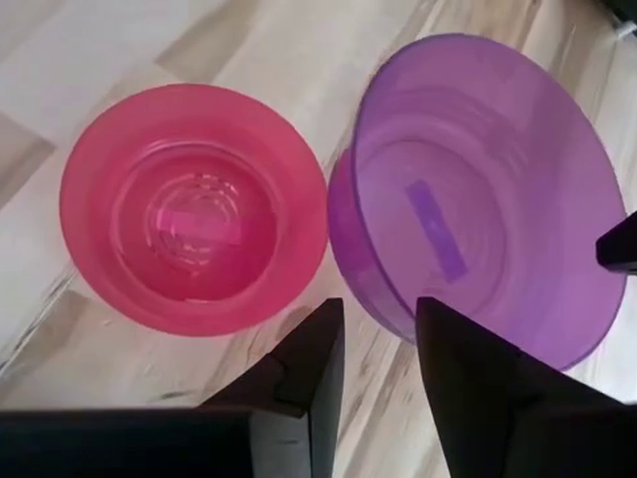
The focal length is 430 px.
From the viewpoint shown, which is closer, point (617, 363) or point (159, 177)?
point (159, 177)

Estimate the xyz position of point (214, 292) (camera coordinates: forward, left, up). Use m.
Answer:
(0.235, 0.055, -0.029)

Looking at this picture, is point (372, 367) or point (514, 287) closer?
point (514, 287)

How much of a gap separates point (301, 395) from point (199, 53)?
0.249 meters

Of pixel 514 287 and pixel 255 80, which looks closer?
pixel 514 287

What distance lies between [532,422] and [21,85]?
0.869 ft

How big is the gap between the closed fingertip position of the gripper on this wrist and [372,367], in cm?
16.5

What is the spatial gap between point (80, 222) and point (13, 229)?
0.143ft

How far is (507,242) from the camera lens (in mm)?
180

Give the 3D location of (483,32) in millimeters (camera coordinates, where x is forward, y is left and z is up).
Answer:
(351, -138, 172)

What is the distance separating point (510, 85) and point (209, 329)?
17.3 centimetres

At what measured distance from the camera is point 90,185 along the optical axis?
20.1 centimetres

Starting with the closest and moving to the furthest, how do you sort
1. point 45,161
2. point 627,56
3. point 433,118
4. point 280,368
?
point 280,368, point 433,118, point 45,161, point 627,56

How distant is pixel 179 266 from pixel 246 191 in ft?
0.182

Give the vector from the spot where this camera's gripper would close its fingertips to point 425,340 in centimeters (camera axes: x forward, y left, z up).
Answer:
(-1.5, -0.6, -0.3)

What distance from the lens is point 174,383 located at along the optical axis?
0.731 feet

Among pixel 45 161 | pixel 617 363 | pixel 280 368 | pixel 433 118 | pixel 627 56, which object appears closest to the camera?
pixel 280 368

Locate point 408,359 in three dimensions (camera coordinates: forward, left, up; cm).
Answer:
(27.1, -5.7, -7.7)

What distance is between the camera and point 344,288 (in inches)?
10.48

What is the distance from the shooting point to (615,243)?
0.152 metres

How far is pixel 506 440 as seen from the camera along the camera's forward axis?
5.9 cm

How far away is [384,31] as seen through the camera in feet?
1.031

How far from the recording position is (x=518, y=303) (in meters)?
0.173

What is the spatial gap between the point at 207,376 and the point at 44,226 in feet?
0.356

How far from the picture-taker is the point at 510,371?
6.5 centimetres

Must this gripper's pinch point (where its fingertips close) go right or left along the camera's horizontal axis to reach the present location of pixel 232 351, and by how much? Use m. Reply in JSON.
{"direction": "left", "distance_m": 0.063}

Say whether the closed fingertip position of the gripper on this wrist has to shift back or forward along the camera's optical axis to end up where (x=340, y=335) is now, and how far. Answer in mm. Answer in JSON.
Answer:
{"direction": "back", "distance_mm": 22}
